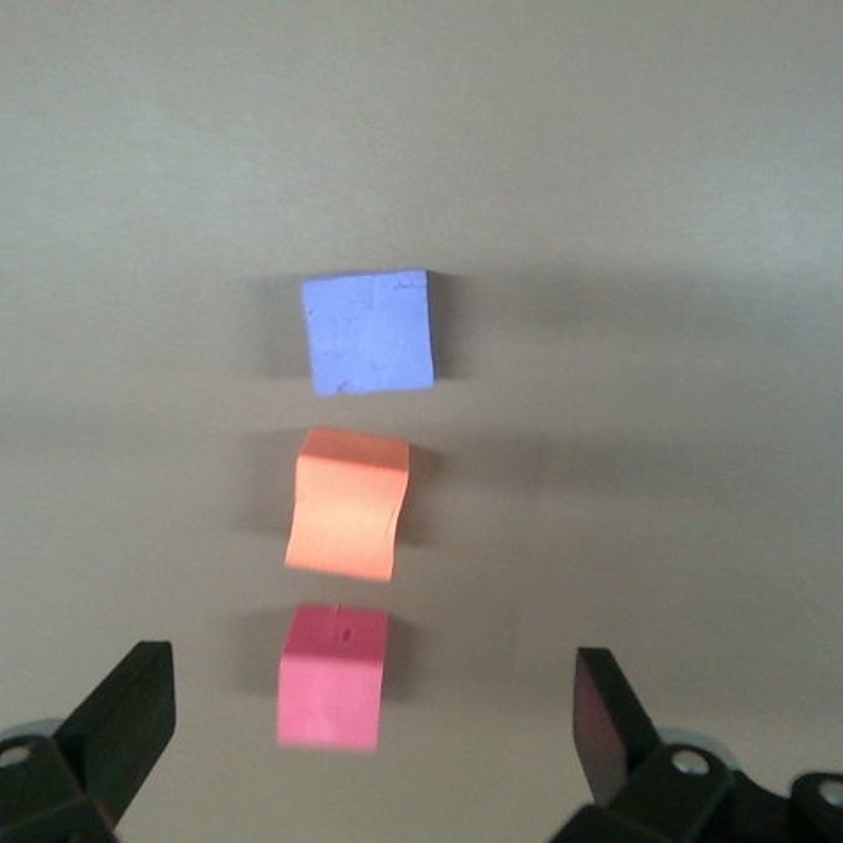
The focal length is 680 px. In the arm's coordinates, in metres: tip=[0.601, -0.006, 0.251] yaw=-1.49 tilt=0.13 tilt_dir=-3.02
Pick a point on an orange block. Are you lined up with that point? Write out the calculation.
Orange block: pixel (352, 475)
Where the gripper would land: (397, 448)
Offset right in the picture ≈ -0.024 m
Offset up in the picture ≈ -0.006 m
Picture right, in the arm's axes = (cos(yaw), sin(yaw)) = (cos(-1.49), sin(-1.49)) = (0.081, -0.997)
Picture up, in the arm's axes = (-sin(yaw), cos(yaw)) = (0.997, 0.081)
Move = offset right * picture right + offset up * picture up = -0.024 * (0.081, -0.997) + (-0.006) * (0.997, 0.081) = (-0.008, 0.023) m
New position = tip + move = (0.601, -0.006) + (-0.008, 0.023) = (0.593, 0.017) m
Distance to move = sqrt((-0.008)^2 + 0.023^2) = 0.024 m
Lined up (within 0.02 m)? 0.024 >= 0.02, so no
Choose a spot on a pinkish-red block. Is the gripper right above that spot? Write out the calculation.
Pinkish-red block: pixel (332, 659)
Where the gripper would land: (397, 448)
Offset right in the picture ≈ -0.041 m
Offset up in the picture ≈ -0.118 m
Picture right, in the arm's axes = (cos(yaw), sin(yaw)) = (cos(-1.49), sin(-1.49)) = (0.081, -0.997)
Picture up, in the arm's axes = (-sin(yaw), cos(yaw)) = (0.997, 0.081)
Move = offset right * picture right + offset up * picture up = -0.041 * (0.081, -0.997) + (-0.118) * (0.997, 0.081) = (-0.121, 0.031) m
New position = tip + move = (0.601, -0.006) + (-0.121, 0.031) = (0.480, 0.025) m
Distance to move = sqrt((-0.121)^2 + 0.031^2) = 0.125 m
Lined up (within 0.02 m)? 0.125 >= 0.02, so no
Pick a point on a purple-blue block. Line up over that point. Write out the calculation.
Purple-blue block: pixel (367, 320)
Where the gripper would land: (397, 448)
Offset right in the picture ≈ -0.012 m
Offset up in the picture ≈ 0.076 m
Picture right, in the arm's axes = (cos(yaw), sin(yaw)) = (cos(-1.49), sin(-1.49)) = (0.081, -0.997)
Picture up, in the arm's axes = (-sin(yaw), cos(yaw)) = (0.997, 0.081)
Move = offset right * picture right + offset up * picture up = -0.012 * (0.081, -0.997) + 0.076 * (0.997, 0.081) = (0.075, 0.018) m
New position = tip + move = (0.601, -0.006) + (0.075, 0.018) = (0.676, 0.012) m
Distance to move = sqrt(0.075^2 + 0.018^2) = 0.077 m
Lined up before moving (within 0.02 m)? 0.077 >= 0.02, so no
